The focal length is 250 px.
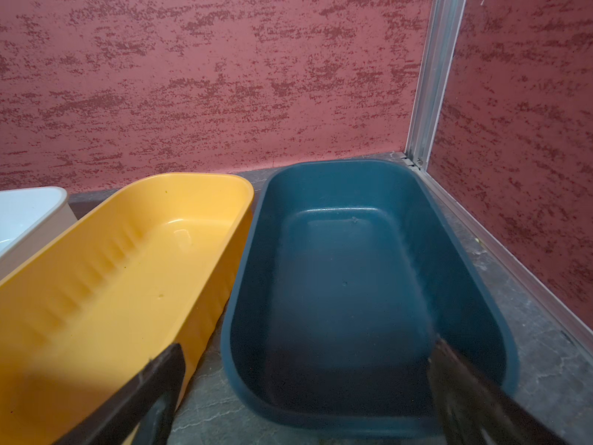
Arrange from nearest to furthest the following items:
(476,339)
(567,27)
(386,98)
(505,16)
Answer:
(476,339), (567,27), (505,16), (386,98)

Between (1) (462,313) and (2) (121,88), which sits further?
(2) (121,88)

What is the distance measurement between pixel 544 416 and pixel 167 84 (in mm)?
520

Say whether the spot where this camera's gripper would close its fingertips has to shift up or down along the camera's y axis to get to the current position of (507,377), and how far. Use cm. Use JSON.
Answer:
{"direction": "down", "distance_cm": 2.2}

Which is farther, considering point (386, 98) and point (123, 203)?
point (386, 98)

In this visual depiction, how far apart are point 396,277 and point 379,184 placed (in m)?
0.108

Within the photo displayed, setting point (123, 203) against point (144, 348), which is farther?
point (123, 203)

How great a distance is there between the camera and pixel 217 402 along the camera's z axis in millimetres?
184

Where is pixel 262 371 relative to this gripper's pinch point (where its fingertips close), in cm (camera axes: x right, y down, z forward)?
(-2.6, 5.4, 9.2)

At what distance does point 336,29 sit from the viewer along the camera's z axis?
36.1 cm

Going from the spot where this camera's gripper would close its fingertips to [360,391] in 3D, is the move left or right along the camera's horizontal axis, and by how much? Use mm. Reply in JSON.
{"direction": "right", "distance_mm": 44}

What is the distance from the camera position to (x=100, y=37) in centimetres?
33.6

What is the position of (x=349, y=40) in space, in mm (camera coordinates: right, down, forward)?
(81, -259, 372)

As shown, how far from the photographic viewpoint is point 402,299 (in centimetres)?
22.3

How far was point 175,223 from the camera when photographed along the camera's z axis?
0.330m

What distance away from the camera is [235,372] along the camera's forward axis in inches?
5.24

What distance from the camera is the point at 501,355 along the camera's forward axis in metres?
0.131

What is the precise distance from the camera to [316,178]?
1.001 ft

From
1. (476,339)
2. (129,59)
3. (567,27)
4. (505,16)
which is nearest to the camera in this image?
(476,339)

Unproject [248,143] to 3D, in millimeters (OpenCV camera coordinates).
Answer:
(-85, -133, 447)

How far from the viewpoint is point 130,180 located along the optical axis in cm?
46.8

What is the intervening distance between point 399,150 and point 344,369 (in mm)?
423

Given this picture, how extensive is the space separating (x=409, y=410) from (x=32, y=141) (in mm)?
603

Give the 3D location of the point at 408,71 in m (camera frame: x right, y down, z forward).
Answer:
(0.189, -0.237, 0.408)

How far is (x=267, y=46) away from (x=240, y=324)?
1.192ft

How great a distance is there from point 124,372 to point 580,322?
425mm

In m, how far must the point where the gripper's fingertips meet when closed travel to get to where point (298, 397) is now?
0.105
